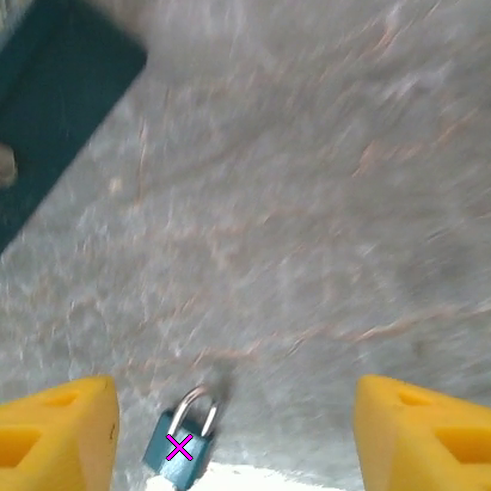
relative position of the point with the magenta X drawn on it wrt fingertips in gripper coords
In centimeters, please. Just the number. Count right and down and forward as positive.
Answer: [-2.3, 9.8, 6.6]
